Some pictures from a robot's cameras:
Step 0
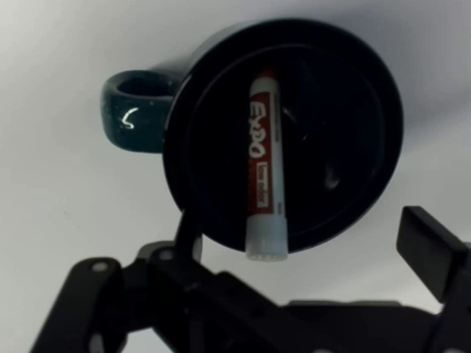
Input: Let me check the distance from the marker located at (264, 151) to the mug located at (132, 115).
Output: 63 millimetres.
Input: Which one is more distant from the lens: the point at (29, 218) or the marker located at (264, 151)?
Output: The point at (29, 218).
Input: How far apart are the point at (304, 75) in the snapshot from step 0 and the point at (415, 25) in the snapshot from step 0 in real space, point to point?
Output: 93 millimetres.
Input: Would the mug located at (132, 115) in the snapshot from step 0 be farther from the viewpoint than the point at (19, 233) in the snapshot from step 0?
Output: No.
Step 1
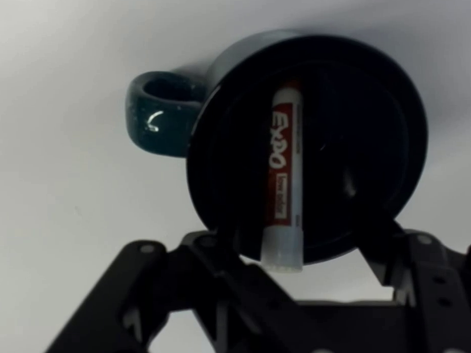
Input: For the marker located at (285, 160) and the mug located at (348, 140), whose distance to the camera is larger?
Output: The mug.
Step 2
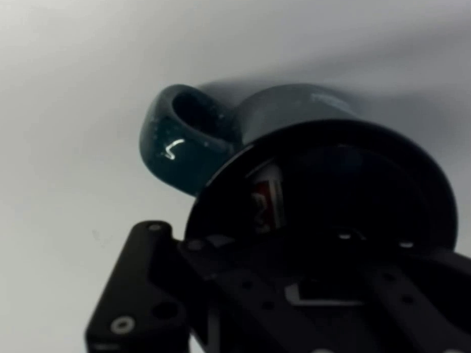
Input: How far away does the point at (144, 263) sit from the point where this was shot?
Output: 108 millimetres.
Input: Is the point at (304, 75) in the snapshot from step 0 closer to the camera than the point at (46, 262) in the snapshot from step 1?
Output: Yes.
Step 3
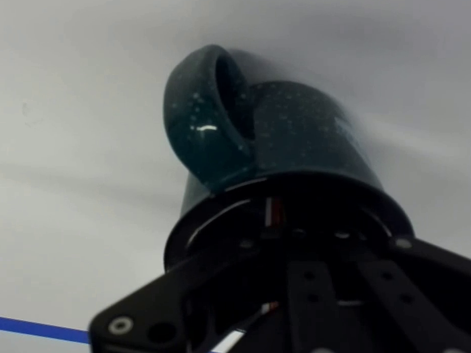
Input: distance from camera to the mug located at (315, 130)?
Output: 151 millimetres.
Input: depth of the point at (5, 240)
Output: 278 millimetres.
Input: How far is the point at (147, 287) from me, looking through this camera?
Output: 97 millimetres.
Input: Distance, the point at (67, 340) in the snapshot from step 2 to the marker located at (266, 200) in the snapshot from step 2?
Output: 231 millimetres.
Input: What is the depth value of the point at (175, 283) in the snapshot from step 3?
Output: 99 millimetres.
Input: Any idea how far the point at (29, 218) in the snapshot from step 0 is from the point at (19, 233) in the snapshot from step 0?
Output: 15 millimetres.
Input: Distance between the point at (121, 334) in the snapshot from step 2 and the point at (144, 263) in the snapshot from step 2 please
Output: 28 millimetres.
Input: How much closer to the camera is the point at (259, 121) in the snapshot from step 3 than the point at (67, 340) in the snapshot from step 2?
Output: 130 millimetres.
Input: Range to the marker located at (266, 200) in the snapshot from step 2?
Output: 147 millimetres.
